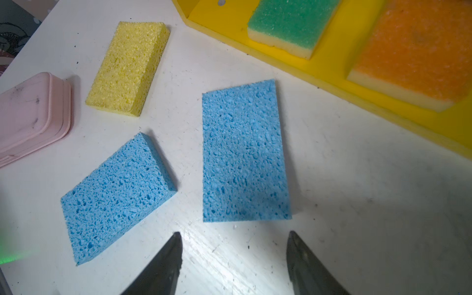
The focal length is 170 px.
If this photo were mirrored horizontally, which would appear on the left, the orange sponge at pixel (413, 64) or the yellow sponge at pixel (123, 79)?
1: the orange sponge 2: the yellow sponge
1
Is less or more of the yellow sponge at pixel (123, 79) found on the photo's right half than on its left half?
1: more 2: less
2
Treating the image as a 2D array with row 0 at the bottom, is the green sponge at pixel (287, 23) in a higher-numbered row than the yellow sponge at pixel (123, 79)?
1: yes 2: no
1
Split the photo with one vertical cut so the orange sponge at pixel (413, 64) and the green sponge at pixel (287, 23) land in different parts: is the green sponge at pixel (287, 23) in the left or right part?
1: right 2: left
2
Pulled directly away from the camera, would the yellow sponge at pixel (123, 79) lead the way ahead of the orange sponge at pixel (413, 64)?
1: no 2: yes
2
